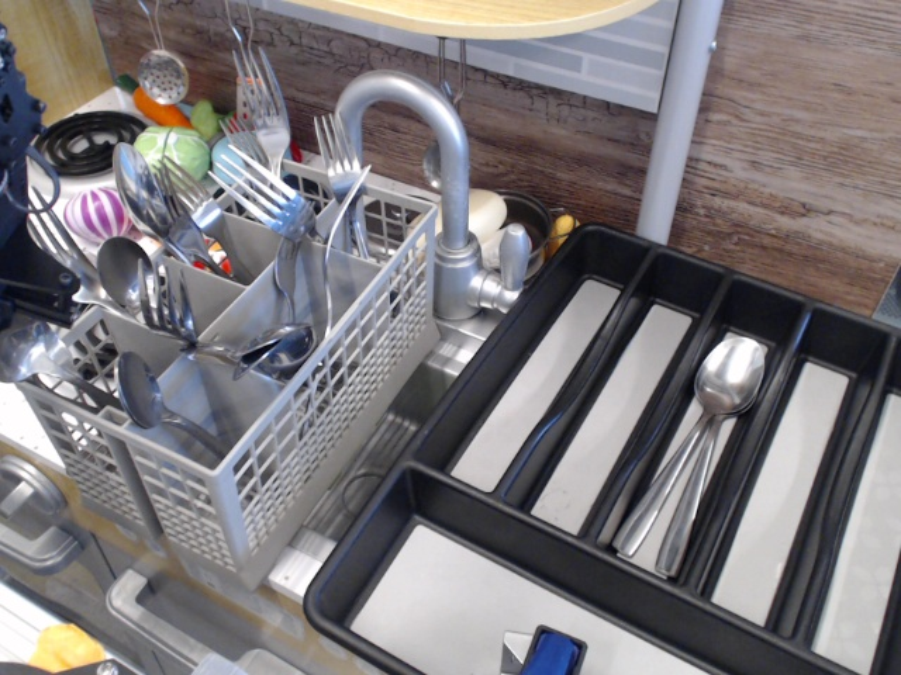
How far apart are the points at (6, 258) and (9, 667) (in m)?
0.188
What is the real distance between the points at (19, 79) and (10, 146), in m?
0.028
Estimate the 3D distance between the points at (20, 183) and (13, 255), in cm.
3.2
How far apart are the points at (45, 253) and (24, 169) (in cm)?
3.7
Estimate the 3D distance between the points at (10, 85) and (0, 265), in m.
0.094
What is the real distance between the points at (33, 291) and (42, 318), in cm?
1.3
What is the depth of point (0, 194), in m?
0.342
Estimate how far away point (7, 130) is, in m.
0.321
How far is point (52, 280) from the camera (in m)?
0.376
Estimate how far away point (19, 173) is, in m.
0.369
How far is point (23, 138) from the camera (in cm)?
33.8
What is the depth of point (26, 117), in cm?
33.3
